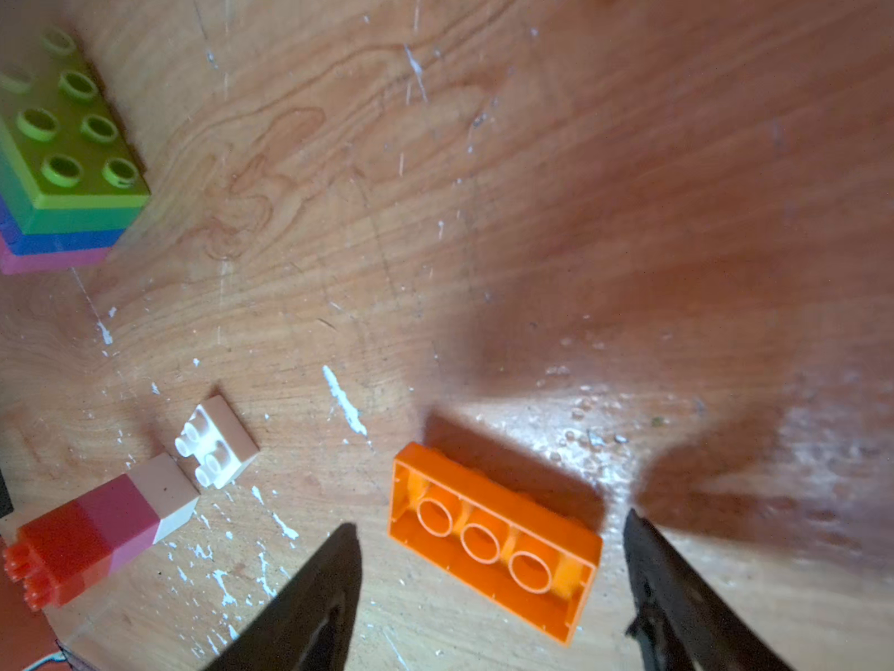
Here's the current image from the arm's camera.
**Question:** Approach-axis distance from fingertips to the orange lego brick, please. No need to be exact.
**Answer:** about 1 centimeter

